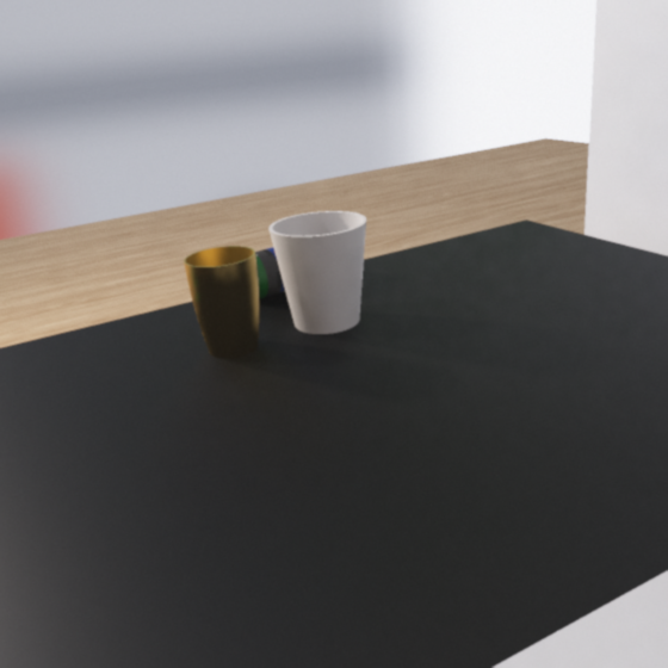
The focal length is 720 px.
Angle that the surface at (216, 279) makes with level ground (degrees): 88
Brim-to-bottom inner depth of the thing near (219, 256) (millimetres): 82
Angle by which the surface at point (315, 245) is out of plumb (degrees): 8
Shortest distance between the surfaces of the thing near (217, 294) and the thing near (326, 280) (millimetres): 23
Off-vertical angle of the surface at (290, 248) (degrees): 8
